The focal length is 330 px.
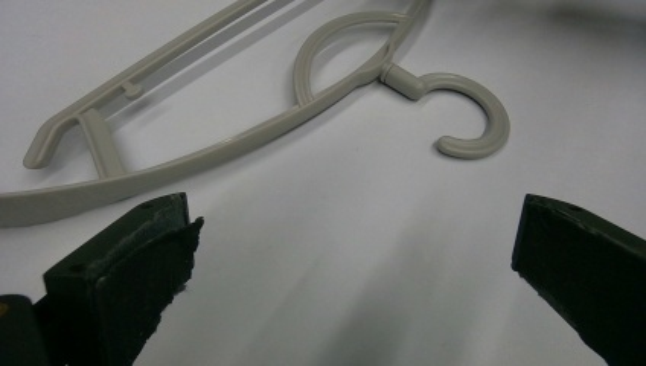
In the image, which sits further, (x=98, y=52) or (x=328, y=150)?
(x=98, y=52)

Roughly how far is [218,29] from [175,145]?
11.1 centimetres

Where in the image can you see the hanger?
[229, 141]

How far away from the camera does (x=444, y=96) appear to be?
0.709 feet

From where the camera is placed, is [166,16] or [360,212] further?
[166,16]

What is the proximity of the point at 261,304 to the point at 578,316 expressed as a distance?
0.110 metres

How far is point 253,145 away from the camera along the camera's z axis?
0.187 meters

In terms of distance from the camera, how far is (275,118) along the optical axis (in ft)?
0.639

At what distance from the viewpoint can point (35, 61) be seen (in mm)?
218

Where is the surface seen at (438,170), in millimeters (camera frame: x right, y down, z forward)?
(64, -7, 184)

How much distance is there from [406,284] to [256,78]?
0.514 feet

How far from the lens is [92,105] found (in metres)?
0.197

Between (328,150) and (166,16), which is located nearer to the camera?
(328,150)

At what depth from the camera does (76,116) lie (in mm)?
191

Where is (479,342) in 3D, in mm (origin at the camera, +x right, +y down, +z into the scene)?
(65, 67, 138)

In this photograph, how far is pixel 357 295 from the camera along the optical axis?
0.146 m

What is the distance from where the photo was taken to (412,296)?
0.147 meters

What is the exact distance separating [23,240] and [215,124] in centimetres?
10.7
